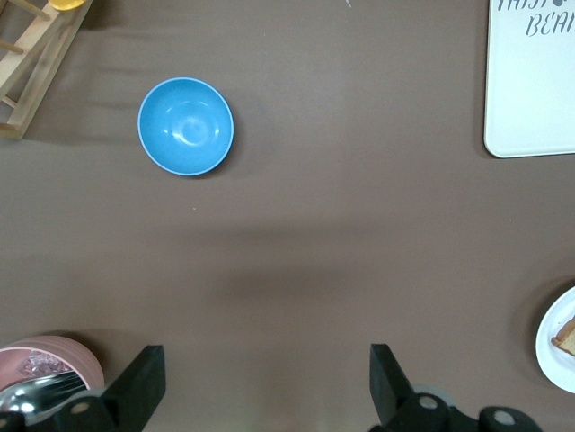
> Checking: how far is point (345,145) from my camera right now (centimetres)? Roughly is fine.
55 centimetres
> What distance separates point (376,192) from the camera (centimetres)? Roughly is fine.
57 centimetres
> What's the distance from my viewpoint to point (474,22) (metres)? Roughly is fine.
0.52 metres
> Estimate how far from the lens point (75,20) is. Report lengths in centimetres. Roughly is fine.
50 centimetres
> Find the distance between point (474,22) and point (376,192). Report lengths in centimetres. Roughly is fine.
29 centimetres
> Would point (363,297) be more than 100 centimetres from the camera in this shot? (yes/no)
No
